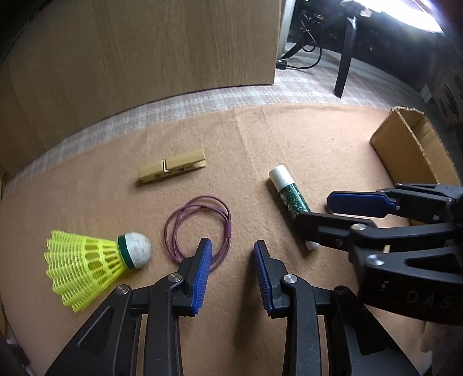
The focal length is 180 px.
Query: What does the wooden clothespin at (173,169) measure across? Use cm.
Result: 1.6
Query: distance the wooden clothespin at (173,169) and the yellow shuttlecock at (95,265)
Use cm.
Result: 9.6
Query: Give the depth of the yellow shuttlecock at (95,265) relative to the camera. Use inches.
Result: 3.3
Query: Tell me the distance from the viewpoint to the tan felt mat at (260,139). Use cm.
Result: 16.6
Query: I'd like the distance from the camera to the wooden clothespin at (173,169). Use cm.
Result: 14.1
